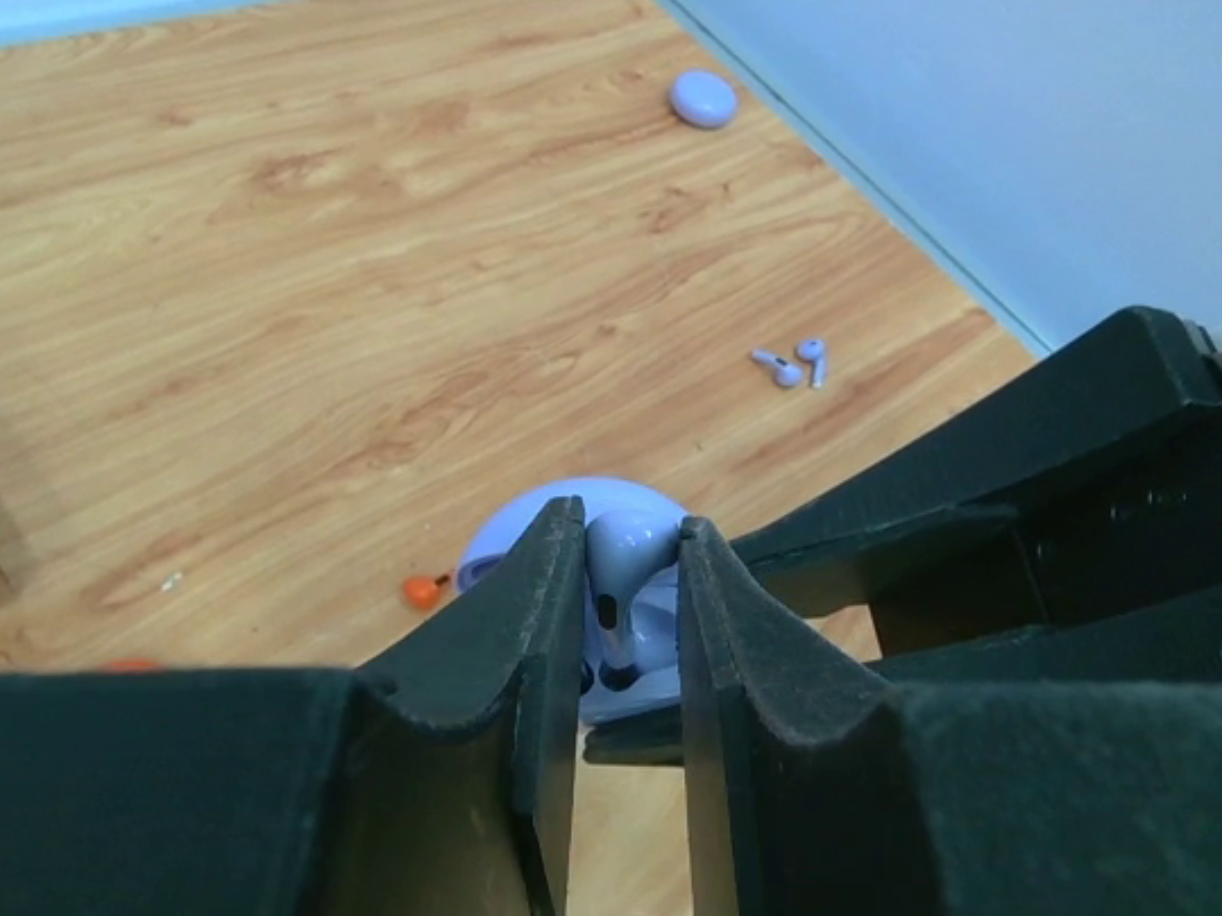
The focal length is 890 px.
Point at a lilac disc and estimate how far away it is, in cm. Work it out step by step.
Location: (703, 100)
Endpoints: (673, 84), (734, 114)
Span in the image = sqrt((734 - 673)^2 + (114 - 84)^2) = 68 px
Real span: about 4.9 cm
Depth = focal length * real span / span in the image = 890 * 4.9 / 68 = 64.1 cm
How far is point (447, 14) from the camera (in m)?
0.641
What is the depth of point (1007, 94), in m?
0.647
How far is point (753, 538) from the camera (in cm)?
17.2
